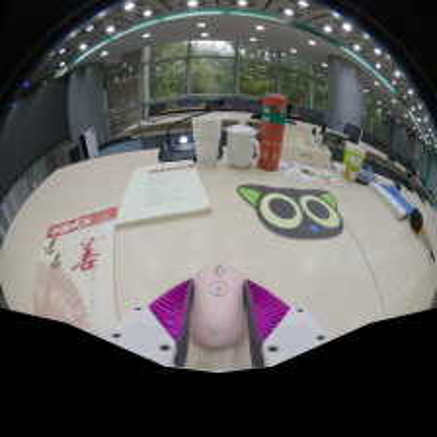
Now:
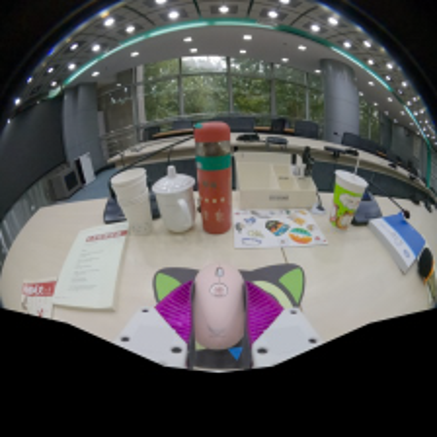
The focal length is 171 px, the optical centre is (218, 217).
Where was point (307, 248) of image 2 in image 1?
[331, 186]
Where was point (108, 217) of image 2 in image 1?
[166, 157]
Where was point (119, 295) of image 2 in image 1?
[209, 202]
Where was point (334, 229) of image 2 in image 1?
[345, 180]
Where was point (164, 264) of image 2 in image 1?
[241, 182]
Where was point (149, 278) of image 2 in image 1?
[232, 190]
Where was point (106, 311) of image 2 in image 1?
[200, 214]
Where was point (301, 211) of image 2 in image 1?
[321, 167]
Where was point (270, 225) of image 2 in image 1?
[303, 170]
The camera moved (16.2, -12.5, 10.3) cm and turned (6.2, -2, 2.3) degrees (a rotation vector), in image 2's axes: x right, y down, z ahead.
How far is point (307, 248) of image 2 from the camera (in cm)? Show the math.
Same point in image 1: (331, 186)
Lens distortion: too large to triangulate
Depth by eye ≈ 31.0 cm
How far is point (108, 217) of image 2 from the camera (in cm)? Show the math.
Same point in image 1: (166, 157)
Lens distortion: too large to triangulate
Depth by eye ≈ 40.6 cm
